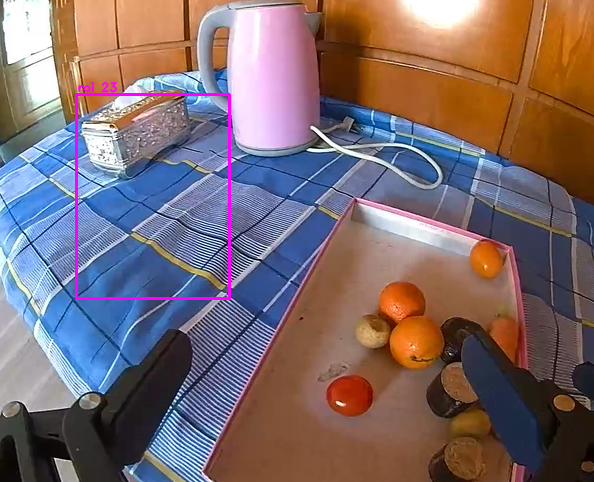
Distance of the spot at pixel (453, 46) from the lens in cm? The spot at pixel (453, 46) lies at roughly 42.6 cm from the camera.
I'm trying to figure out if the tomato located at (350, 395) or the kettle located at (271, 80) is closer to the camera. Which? In the comparison between the tomato located at (350, 395) and the kettle located at (271, 80), the closer to the camera is the tomato.
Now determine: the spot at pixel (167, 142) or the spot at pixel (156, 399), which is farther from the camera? Given the spot at pixel (167, 142) and the spot at pixel (156, 399), the farther one from the lens is the spot at pixel (167, 142).
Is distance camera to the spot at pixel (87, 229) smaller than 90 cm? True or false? true
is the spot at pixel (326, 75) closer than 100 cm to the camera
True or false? true
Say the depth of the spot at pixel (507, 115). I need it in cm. The camera depth at the spot at pixel (507, 115) is 44.5 cm.
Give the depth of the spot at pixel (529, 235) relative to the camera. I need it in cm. The spot at pixel (529, 235) appears at a camera distance of 36.0 cm.
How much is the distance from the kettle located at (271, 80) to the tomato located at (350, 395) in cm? The 3D distance between the kettle located at (271, 80) and the tomato located at (350, 395) comes to 41.0 cm.
